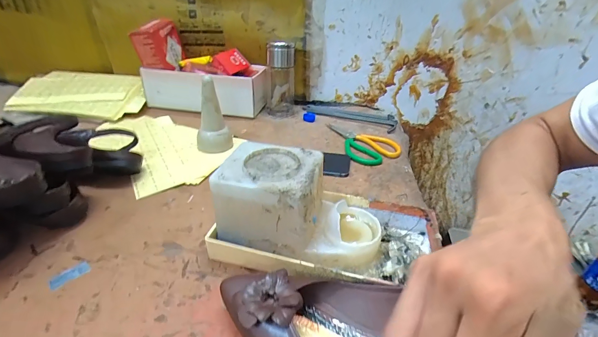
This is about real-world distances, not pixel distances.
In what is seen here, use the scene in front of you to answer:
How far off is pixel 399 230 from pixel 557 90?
0.656 metres

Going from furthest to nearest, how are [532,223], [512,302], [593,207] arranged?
1. [593,207]
2. [532,223]
3. [512,302]

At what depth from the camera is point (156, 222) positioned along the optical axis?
0.436 m

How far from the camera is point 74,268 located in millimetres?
366

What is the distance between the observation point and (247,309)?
278 millimetres

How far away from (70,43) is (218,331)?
0.859 meters

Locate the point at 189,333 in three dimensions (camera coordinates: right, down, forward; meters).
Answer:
(-0.111, 0.166, 0.304)

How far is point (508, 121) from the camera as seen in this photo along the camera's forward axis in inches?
31.67

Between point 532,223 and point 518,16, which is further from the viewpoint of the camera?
point 518,16

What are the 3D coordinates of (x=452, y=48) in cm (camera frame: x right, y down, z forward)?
(37.2, -29.1, 73.3)

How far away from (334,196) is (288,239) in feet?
0.381

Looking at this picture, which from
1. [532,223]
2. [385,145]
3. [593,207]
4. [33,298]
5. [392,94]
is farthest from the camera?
[593,207]

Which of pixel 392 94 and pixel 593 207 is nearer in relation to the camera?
pixel 392 94

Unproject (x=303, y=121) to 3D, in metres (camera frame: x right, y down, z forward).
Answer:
(0.011, -0.116, 0.748)

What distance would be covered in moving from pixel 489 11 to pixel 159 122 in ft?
2.603

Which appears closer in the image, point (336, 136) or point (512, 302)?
point (512, 302)

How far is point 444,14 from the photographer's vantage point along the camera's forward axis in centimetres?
70.6

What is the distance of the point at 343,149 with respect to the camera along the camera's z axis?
657 mm

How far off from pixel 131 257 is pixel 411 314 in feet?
1.147

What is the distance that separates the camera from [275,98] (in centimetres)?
76.0

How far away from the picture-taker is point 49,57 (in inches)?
33.12

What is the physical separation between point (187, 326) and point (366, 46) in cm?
70.5

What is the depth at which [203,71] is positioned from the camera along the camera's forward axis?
27.29 inches
